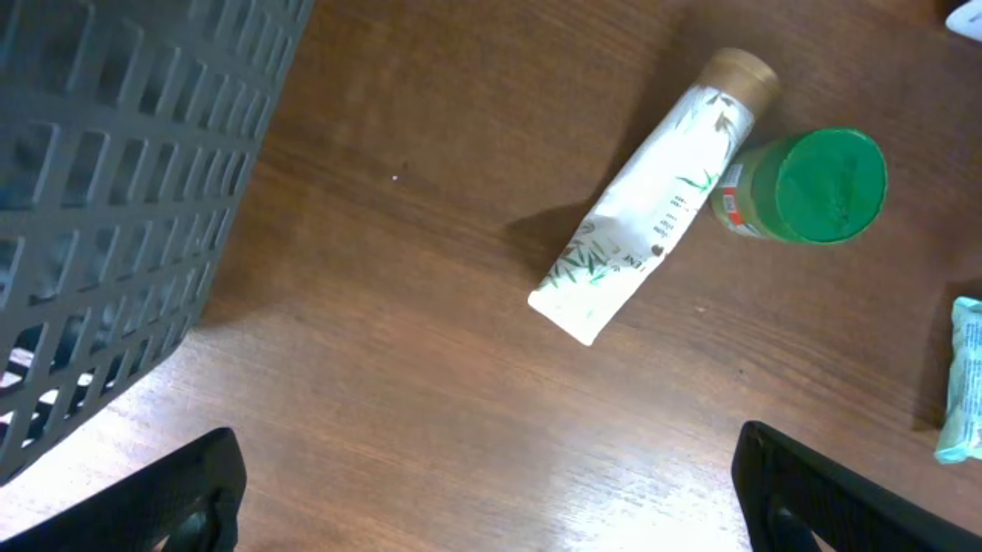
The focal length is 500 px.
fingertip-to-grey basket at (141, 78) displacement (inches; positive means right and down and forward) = (-4.9, -2.3, +4.7)
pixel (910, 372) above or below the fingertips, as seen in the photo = above
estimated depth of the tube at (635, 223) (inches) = 13.2
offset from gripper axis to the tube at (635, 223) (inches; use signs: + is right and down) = (+3.8, +1.7)
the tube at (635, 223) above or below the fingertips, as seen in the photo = above
